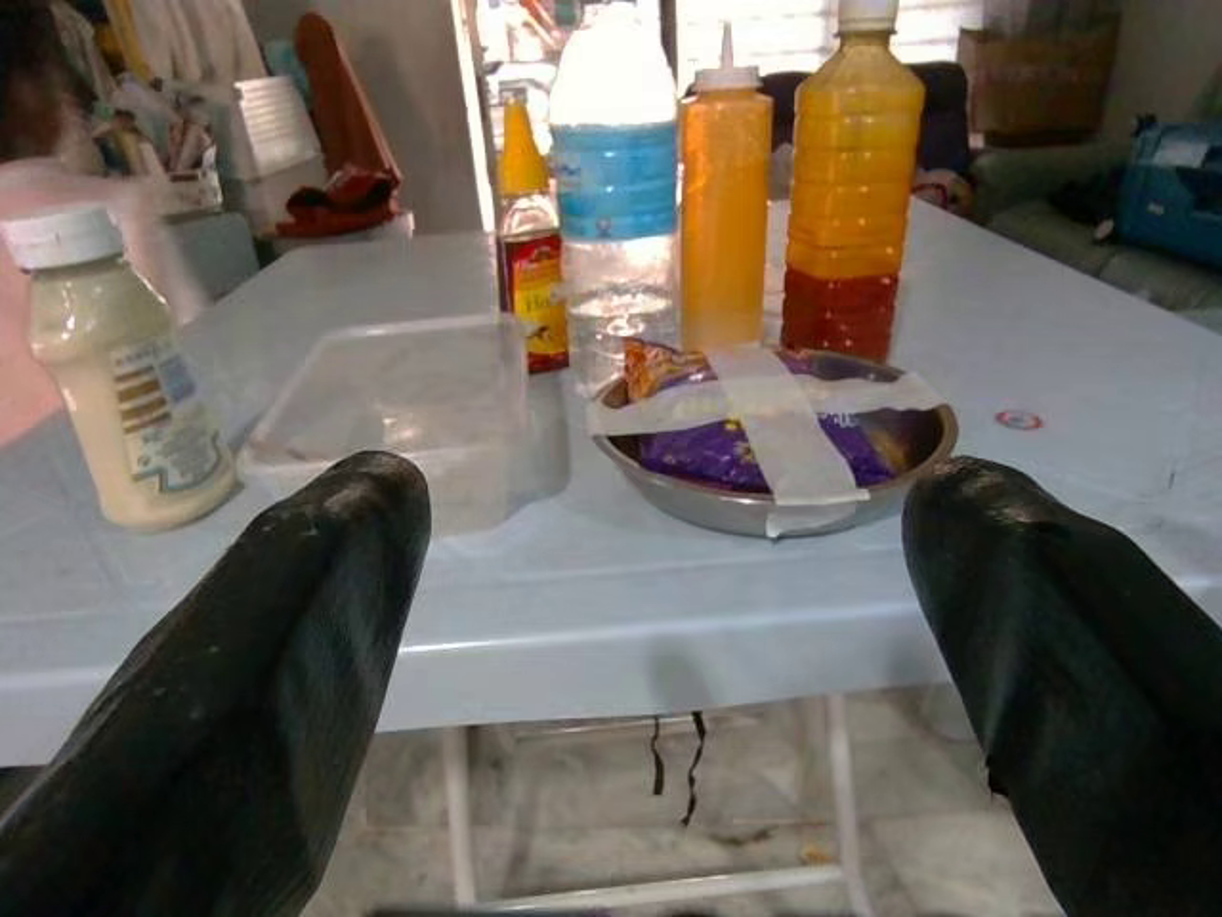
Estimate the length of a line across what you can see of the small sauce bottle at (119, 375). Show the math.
Real size ≈ 13.8 cm
Edge pixels: (49, 212), (183, 523)
Apparent size = √((183 − 49)² + (523 − 212)²) = 339 px
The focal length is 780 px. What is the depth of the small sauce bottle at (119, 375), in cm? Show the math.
Distance = focal length × real size / apparent size = 780 × 13.8 / 339 = 31.8 cm
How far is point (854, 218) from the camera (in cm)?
42.4
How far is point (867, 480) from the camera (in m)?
0.321
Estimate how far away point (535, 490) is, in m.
0.369
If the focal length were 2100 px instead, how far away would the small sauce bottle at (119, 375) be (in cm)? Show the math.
Distance = focal length × real size / apparent size = 2100 × 13.8 / 339 = 85.5 cm
